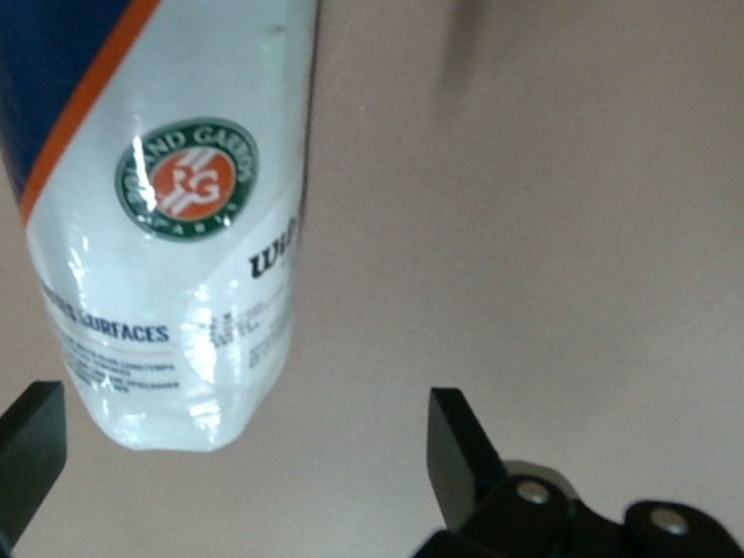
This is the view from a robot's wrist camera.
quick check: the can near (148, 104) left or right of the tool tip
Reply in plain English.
Left.

